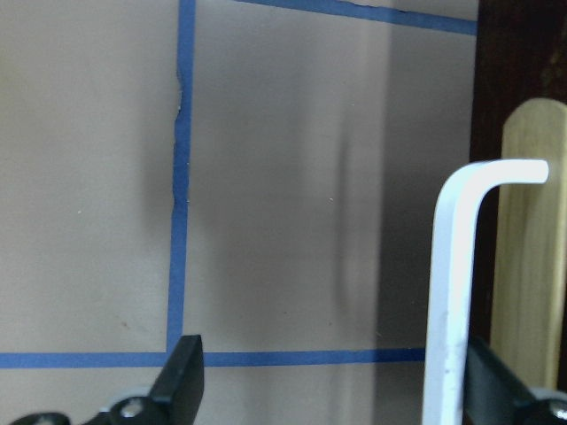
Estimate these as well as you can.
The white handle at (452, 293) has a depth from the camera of 5 inches.
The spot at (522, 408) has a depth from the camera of 4 inches.
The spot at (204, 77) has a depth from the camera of 10 inches.
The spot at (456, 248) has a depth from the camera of 5 inches.
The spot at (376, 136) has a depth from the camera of 11 inches.
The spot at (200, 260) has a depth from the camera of 11 inches.
